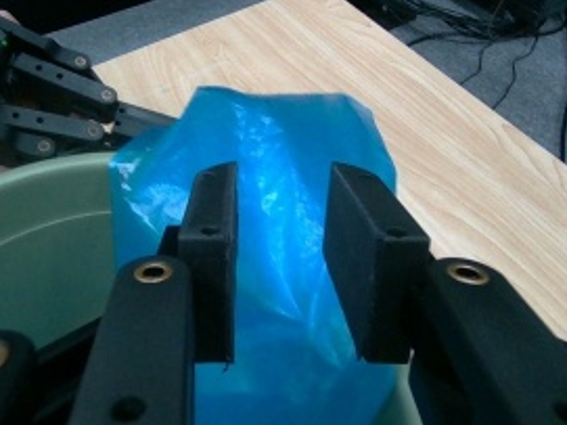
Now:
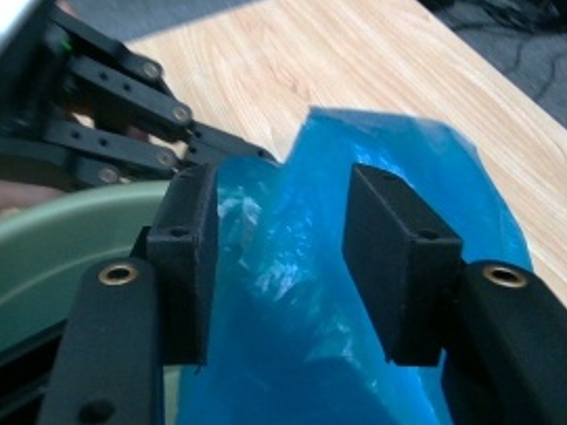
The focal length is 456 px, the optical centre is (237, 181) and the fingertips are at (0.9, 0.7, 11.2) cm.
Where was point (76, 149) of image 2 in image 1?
[16, 126]
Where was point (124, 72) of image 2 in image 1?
[57, 64]
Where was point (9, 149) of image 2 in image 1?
out of view
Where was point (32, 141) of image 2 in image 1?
out of view
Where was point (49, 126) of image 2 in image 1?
out of view
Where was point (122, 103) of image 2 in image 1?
[56, 89]
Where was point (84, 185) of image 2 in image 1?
[25, 156]
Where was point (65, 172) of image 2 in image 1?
[7, 145]
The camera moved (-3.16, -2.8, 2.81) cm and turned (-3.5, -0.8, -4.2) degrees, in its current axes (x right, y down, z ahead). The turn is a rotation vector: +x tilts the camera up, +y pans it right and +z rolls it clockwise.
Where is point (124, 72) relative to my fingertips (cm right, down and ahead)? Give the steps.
In image 1: (57, 64)
Lens distortion: small
With the camera's turn undone = (57, 64) rotated by (3.5, 0.8, 4.2) degrees = (71, 22)
Shift in x = 71 - 124 = -53 px
Pixels from centre = 71 - 237 = -166 px
Depth = (focal length × move right - pixels from centre × move ahead) / shift = (456 × (-3.16) - (-166) × 2.81) / (-53) = (-1440.96 - (-466.46)) / (-53) = -974.5 / (-53) = 18.4 cm
Right of the camera = (x - centre x) × depth / focal length = (124 - 237) × 18.4 / 456 = -4.6 cm
Down from the camera = (y - centre y) × depth / focal length = (72 - 181) × 18.4 / 456 = -4.4 cm
From the fingertips = (right, down, depth) - fingertips = (-4.6, -4.4, 18.4) - (0.9, 0.7, 11.2) = (-5.5, -5.1, 7.2) cm
Would the fingertips close on that exact spot? no
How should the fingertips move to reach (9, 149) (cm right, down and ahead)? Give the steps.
In image 1: out of view, so can't triangulate
Depth by eye ≈ 15.6 cm
Right of the camera = (x - centre x) × depth / focal length = (9 - 237) × 15.6 / 456 = -7.8 cm
Down from the camera = (y - centre y) × depth / focal length = (149 - 181) × 15.6 / 456 = -1.1 cm
From the fingertips = (right, down, depth) - fingertips = (-7.8, -1.1, 15.6) - (0.9, 0.7, 11.2) = (-8.7, -1.8, 4.4) cm
Would the fingertips close on that exact spot? no
